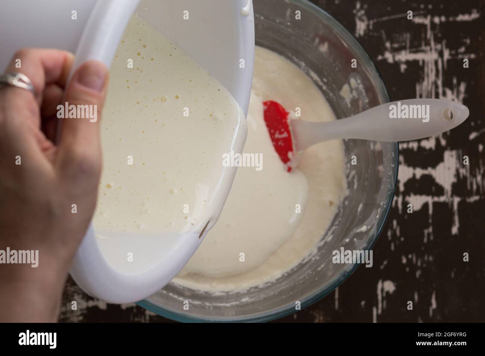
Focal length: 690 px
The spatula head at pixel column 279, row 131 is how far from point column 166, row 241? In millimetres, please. 190mm
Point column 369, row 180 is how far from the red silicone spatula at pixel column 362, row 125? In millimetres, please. 82mm
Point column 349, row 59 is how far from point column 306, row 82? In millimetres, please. 55mm
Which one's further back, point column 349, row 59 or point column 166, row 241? point column 349, row 59
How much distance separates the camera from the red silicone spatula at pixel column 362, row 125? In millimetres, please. 626mm
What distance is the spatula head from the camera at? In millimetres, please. 681mm
